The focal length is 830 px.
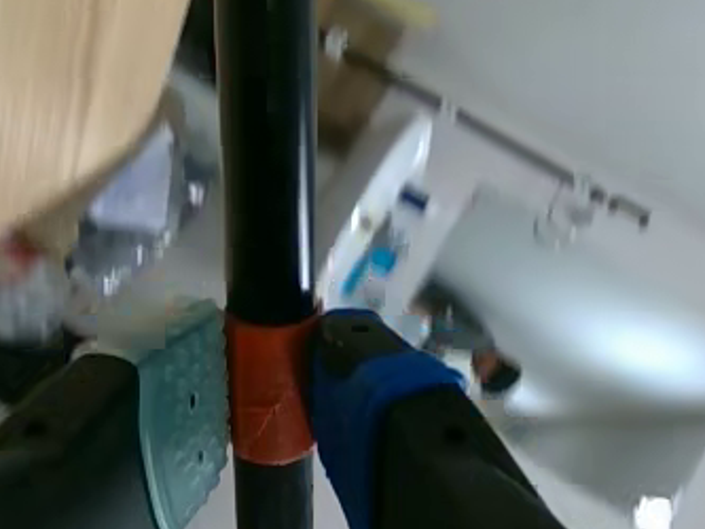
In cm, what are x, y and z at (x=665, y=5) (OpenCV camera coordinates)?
(63.2, -52.2, 169.6)

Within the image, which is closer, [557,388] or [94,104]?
[94,104]

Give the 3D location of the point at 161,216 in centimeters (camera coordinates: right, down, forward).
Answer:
(-45.7, -11.3, 199.8)

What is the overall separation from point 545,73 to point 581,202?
431mm

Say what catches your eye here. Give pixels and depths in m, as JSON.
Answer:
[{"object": "rod", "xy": [261, 125], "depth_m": 0.093}]

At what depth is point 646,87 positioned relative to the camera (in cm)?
195.8

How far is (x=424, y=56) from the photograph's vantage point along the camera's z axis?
2393 millimetres

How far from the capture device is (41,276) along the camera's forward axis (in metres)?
1.807

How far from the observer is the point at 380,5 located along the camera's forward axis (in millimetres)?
2222

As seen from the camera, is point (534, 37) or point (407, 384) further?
point (534, 37)

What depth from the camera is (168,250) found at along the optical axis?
7.726 ft

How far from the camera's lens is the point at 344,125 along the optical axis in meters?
2.269

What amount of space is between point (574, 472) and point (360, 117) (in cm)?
114.4

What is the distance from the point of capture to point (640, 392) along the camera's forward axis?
2.314 metres

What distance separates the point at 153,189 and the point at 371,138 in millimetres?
537

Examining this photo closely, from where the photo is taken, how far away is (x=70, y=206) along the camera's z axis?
5.893 feet

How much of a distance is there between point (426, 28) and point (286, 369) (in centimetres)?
226.0

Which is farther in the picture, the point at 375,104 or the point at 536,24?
the point at 375,104
